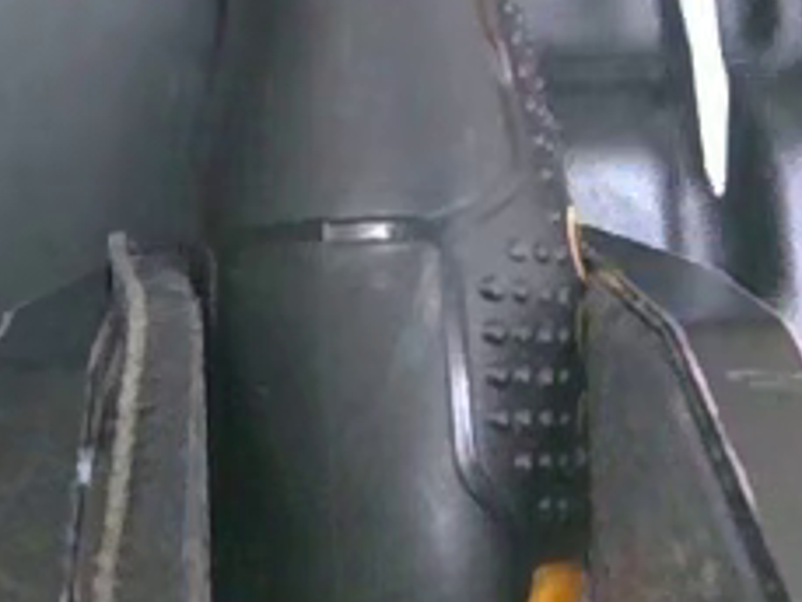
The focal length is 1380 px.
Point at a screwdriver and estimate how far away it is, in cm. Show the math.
Pixel: (386, 197)
Edge pixels: (215, 82), (537, 71)
Size in pixels = sqrt((537 - 215)**2 + (82 - 71)**2) = 322 px
Actual size ~ 2.0 cm
Depth = focal length * actual size / size in pixels = 1380 * 2.0 / 322 = 8.6 cm
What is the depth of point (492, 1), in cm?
8.5
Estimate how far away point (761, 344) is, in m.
0.07
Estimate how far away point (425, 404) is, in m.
0.08
